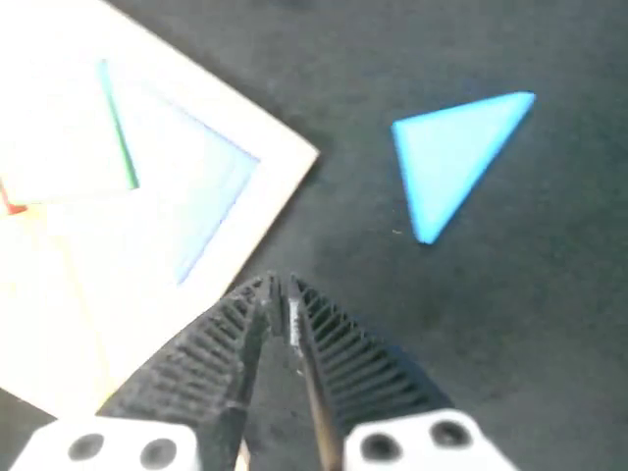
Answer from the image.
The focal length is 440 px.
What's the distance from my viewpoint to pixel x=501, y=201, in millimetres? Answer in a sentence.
That's 133 mm.
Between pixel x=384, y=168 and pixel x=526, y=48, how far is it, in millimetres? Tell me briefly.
Around 49 mm.
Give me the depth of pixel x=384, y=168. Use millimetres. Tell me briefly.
Roughly 130 mm from the viewpoint.
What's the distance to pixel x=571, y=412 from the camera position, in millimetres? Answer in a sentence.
That's 154 mm.
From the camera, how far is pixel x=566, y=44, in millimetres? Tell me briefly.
Somewhere near 120 mm.
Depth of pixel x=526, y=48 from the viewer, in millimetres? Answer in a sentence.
Its depth is about 120 mm.
